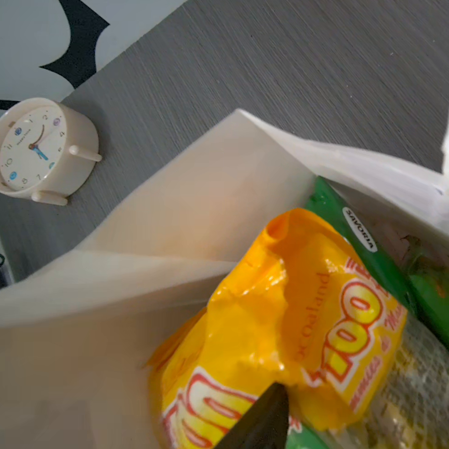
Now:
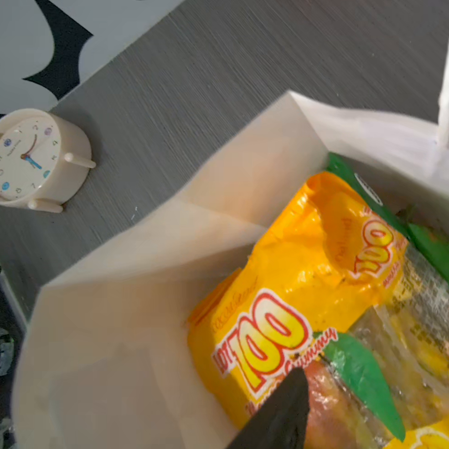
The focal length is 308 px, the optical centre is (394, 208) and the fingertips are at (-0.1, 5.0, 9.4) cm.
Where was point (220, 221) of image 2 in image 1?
[165, 262]
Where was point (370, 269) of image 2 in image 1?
[334, 371]
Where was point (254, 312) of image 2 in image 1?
[189, 393]
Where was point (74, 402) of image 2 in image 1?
out of view
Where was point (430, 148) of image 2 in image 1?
[435, 198]
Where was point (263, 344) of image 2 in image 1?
[206, 430]
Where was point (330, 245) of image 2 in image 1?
[290, 321]
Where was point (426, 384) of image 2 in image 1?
out of view
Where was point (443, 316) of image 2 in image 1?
out of view
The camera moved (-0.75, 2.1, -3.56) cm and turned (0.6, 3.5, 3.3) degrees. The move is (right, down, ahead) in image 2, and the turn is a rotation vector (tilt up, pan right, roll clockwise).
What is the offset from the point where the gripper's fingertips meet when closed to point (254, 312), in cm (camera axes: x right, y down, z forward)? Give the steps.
Match in image 1: (189, 393)
Lens distortion: small
With the camera's turn undone = (189, 393) rotated by (-0.6, -3.5, -3.3) degrees = (171, 418)
Disparity in y = 418 - 312 = 106 px
Pixels from centre = 418 - 208 = 210 px
Depth = (focal length * move down - pixels from centre * move ahead) / disparity = (308 * 2.1 - 210 * (-3.56)) / 106 = (646.8 - (-747.6)) / 106 = 1394.4 / 106 = 13.2 cm
Right of the camera ~ -6.0 cm
Down from the camera ~ 4.1 cm
Offset = (right, down, depth) - fingertips = (-6.0, 4.1, 13.2) - (-0.1, 5.0, 9.4) = (-5.9, -0.9, 3.8) cm
Between the fingers? no
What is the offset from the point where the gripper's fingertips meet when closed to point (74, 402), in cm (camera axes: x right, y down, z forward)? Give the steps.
Match in image 1: out of view, so can't triangulate
Depth ~ 11.8 cm
Right of the camera ~ -12.3 cm
Down from the camera ~ 7.0 cm
Offset = (right, down, depth) - fingertips = (-12.3, 7.0, 11.8) - (-0.1, 5.0, 9.4) = (-12.2, 2.0, 2.4) cm
Between the fingers? no
